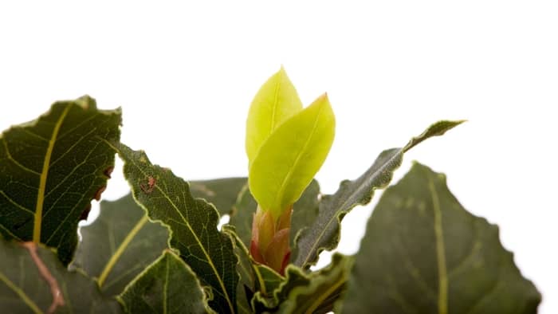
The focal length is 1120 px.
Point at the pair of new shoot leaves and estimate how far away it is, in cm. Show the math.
Position in the image: (282, 160)
Endpoints: (268, 264), (284, 69)
Apparent size = sqrt((284 - 268)**2 + (264 - 69)**2) = 196 px
Physical size ~ 3.8 cm
Depth = focal length * physical size / apparent size = 1120 * 3.8 / 196 = 21.7 cm
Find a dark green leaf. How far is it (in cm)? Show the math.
Position in the image: (353, 198)
Endpoints: (291, 260), (461, 121)
Apparent size = sqrt((461 - 291)**2 + (260 - 121)**2) = 220 px
Physical size ~ 4.4 cm
Depth = focal length * physical size / apparent size = 1120 * 4.4 / 220 = 22.4 cm
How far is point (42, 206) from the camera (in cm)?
21.8
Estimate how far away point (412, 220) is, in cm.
16.9
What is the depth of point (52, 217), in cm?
22.1
